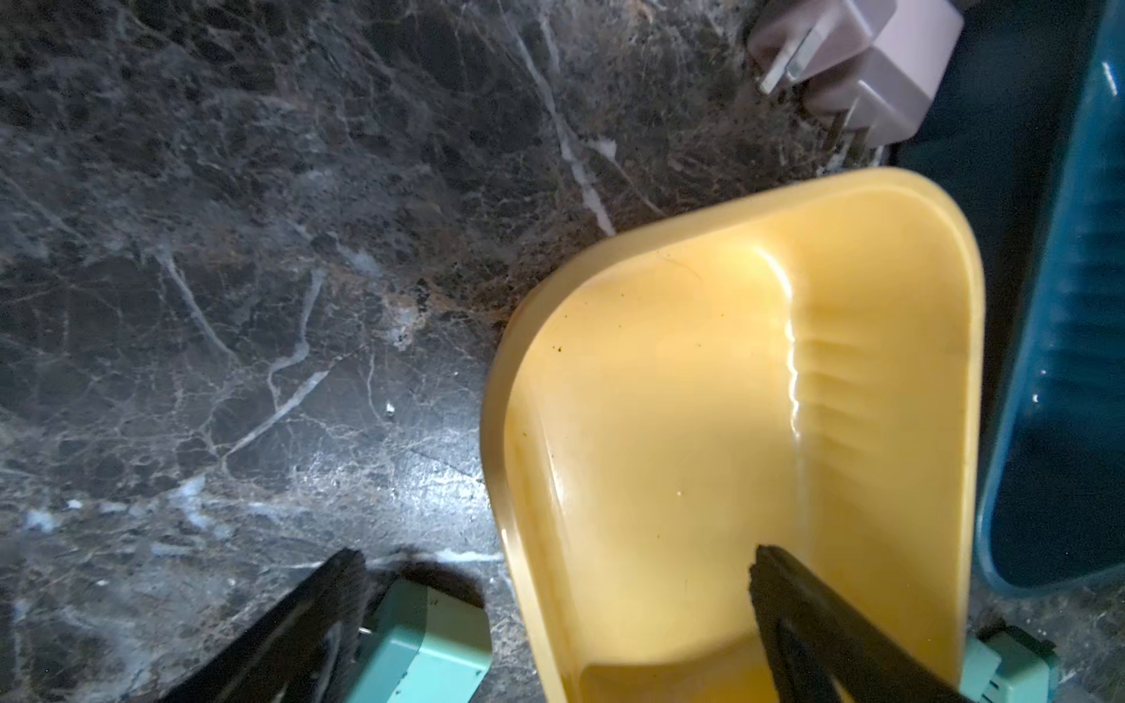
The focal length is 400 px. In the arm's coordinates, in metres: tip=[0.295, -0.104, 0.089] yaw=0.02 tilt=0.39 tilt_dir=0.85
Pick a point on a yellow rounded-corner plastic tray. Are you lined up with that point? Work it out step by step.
Yellow rounded-corner plastic tray: at (732, 393)
Where the gripper would land: (509, 446)
Gap right in the picture: about 0.106 m
Gap up in the picture: about 0.012 m
Picture right, in the arm's axes = (cos(yaw), sin(yaw)) = (cos(0.02), sin(0.02)) = (1.000, 0.020)
Picture up, in the arm's axes = (-sin(yaw), cos(yaw)) = (-0.020, 1.000)
Move = gap right * picture right + gap up * picture up = 0.106 * (1.000, 0.020) + 0.012 * (-0.020, 1.000) = (0.106, 0.014) m
Goal = tip + move = (0.295, -0.104) + (0.106, 0.014) = (0.401, -0.090) m
Length of the move = sqrt(0.106^2 + 0.014^2) = 0.107 m
Lined up (within 0.02 m)? 0.107 >= 0.02, so no
